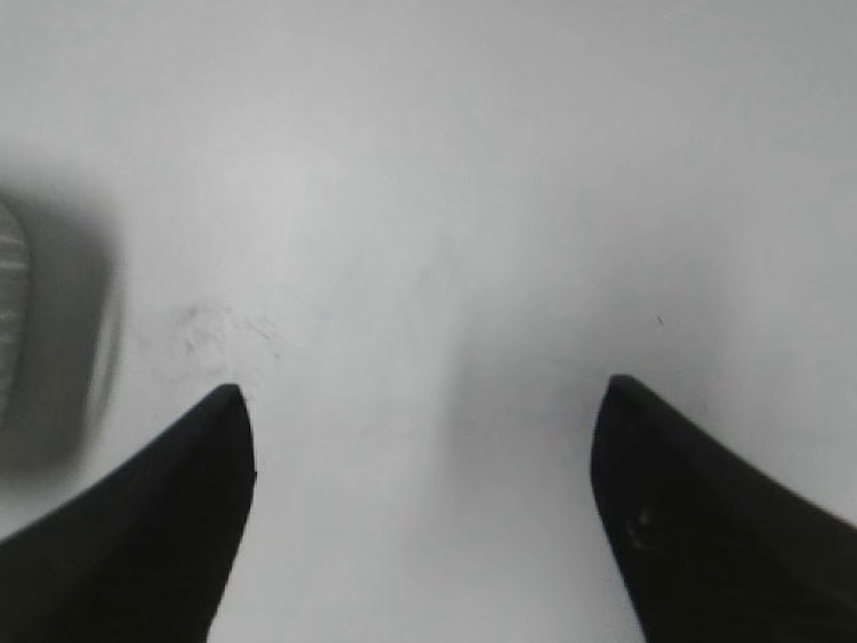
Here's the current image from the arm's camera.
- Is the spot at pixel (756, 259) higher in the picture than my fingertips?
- Yes.
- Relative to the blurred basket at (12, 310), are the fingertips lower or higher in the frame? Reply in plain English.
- In the frame, the fingertips appear lower than the blurred basket at (12, 310).
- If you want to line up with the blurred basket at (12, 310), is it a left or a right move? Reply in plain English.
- Pretty sure it's left.
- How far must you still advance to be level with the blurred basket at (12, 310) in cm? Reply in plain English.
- About 16.1 cm along the axis.
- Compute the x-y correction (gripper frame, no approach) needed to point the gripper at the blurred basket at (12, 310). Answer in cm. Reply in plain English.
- The gripper should go 17.4 cm left and 4.9 cm down.
